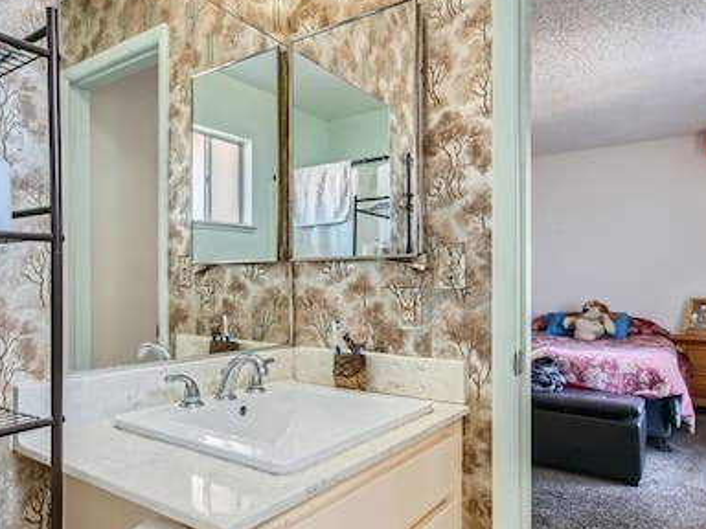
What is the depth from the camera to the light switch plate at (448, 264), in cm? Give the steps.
Edges: (454, 242), (456, 292)
True size across the line of sight ~ 14.1 cm
Apparent size = sqrt((456 - 454)**2 + (292 - 242)**2) = 50 px
Focal length ~ 530 px
Depth = focal length * true size / apparent size = 530 * 14.1 / 50 = 149.5 cm
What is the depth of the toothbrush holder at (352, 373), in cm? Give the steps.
Edges: (350, 352), (350, 389)
True size across the line of sight ~ 11.1 cm
Apparent size = 389 - 352 = 37 px
Depth = focal length * true size / apparent size = 530 * 11.1 / 37 = 159.0 cm
